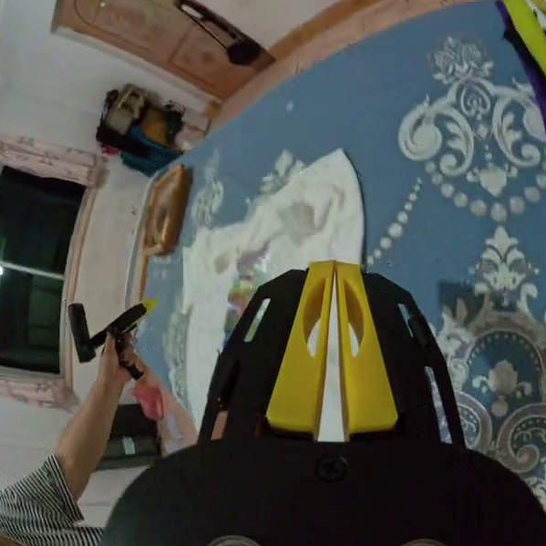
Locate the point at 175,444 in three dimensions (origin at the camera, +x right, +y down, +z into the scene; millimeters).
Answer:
(-1315, 2074, 2705)

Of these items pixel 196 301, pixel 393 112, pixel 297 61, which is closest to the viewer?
pixel 393 112

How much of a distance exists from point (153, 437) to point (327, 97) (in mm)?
4264

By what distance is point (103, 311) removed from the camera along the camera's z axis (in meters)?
3.21

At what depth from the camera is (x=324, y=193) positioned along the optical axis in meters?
0.51

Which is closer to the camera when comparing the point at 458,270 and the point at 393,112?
the point at 458,270

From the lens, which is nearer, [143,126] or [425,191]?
[425,191]

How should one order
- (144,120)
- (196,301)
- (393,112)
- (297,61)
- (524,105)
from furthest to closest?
1. (144,120)
2. (297,61)
3. (196,301)
4. (393,112)
5. (524,105)

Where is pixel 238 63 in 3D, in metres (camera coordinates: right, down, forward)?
(-0.496, -2.215, 2.229)

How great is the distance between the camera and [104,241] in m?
3.28

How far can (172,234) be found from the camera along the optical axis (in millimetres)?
1163

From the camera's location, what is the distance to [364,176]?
1.439 ft

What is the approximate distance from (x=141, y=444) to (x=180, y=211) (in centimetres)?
357.0

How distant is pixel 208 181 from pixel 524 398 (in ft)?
3.71

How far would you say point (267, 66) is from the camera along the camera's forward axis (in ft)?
7.79

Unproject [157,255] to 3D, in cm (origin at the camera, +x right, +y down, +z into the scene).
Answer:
(-65.3, -9.4, 138.6)

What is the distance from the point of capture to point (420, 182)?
351mm

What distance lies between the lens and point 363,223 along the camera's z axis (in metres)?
0.43

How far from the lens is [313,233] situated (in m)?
0.52

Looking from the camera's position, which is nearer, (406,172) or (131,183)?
(406,172)

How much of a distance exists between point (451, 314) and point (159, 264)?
4.466ft

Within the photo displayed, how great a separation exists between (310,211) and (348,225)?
111 millimetres

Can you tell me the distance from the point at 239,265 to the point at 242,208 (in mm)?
175
